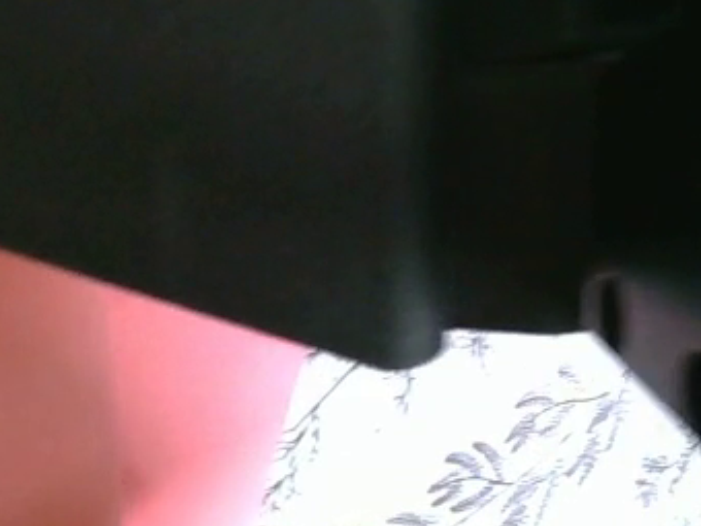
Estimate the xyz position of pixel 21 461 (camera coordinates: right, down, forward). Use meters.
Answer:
(-0.041, 0.025, 0.097)

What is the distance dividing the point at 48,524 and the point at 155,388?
0.02m

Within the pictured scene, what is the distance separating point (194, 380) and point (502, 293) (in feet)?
0.22

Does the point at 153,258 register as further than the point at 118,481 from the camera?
No

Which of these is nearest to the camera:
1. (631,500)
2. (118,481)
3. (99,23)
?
(99,23)

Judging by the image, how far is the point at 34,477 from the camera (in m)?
0.10

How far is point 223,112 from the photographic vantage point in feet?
0.16

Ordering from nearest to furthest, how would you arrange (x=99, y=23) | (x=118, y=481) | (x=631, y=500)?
(x=99, y=23) → (x=118, y=481) → (x=631, y=500)

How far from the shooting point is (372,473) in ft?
0.47

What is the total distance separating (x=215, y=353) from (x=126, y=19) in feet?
0.25

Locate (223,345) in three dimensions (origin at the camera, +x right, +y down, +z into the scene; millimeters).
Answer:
(-19, 12, 118)

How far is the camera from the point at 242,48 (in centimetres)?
4.8

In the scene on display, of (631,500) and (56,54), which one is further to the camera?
(631,500)

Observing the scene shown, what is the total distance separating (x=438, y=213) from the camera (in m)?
0.05

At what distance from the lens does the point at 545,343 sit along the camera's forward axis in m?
0.18

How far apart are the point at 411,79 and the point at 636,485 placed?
0.667ft

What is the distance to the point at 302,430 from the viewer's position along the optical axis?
0.13m

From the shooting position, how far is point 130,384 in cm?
10.7

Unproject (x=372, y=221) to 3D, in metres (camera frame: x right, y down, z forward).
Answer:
(0.001, -0.003, 0.052)

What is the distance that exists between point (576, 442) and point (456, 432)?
0.165 feet

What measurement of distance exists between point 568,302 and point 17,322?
67mm

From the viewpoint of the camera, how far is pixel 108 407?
0.10 meters
